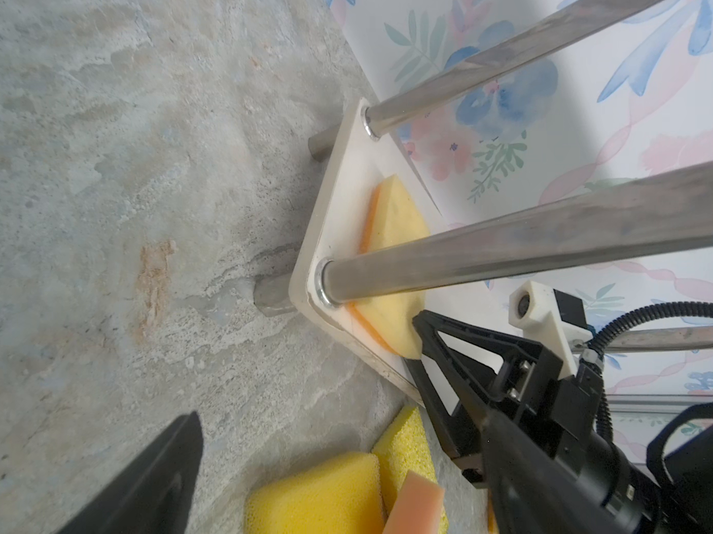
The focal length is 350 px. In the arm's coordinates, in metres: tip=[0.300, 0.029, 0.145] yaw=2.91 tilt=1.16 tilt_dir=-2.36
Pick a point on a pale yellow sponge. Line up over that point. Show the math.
Pale yellow sponge: at (326, 500)
Going straight down, the gripper lands at: (124, 421)
Gap right in the image ≈ 0.127 m
Gap up in the image ≈ -0.048 m
Image right, in the arm's axes = (cos(yaw), sin(yaw)) = (cos(2.91), sin(2.91)) = (-0.973, 0.230)
Image up, in the arm's axes = (-sin(yaw), cos(yaw)) = (-0.230, -0.973)
Move = gap right · image right + gap up · image up = 0.127 · (-0.973, 0.230) + (-0.048) · (-0.230, -0.973) = (-0.113, 0.076) m
New position = tip + move = (0.300, 0.029) + (-0.113, 0.076) = (0.187, 0.105) m
Distance to move = √((-0.113)² + 0.076²) = 0.136 m
Lined up before moving (within 0.02 m)? 0.136 ≥ 0.02, so no
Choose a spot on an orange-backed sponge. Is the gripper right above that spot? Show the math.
Orange-backed sponge: at (395, 222)
Going straight down, the gripper lands at: (124, 421)
Gap right in the image ≈ 0.124 m
Gap up in the image ≈ 0.122 m
Image right, in the arm's axes = (cos(yaw), sin(yaw)) = (cos(2.91), sin(2.91)) = (-0.973, 0.230)
Image up, in the arm's axes = (-sin(yaw), cos(yaw)) = (-0.230, -0.973)
Move = gap right · image right + gap up · image up = 0.124 · (-0.973, 0.230) + 0.122 · (-0.230, -0.973) = (-0.149, -0.090) m
New position = tip + move = (0.300, 0.029) + (-0.149, -0.090) = (0.151, -0.061) m
Distance to move = √((-0.149)² + (-0.090)²) = 0.174 m
Lined up (within 0.02 m)? 0.174 ≥ 0.02, so no
